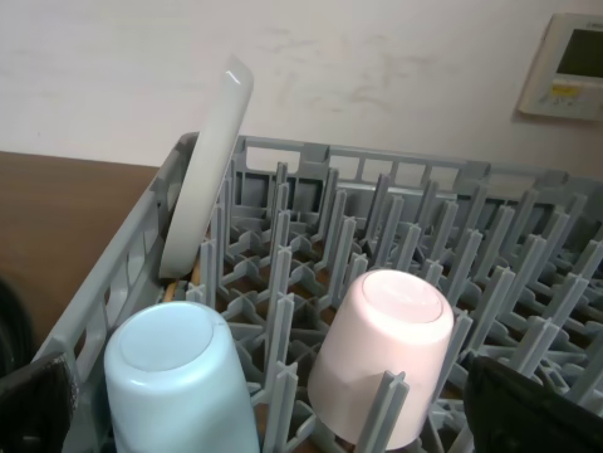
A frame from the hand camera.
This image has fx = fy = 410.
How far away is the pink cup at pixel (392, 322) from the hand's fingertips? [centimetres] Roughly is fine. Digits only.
13
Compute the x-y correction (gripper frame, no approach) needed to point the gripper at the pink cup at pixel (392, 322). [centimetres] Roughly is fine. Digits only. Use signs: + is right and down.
6, 6
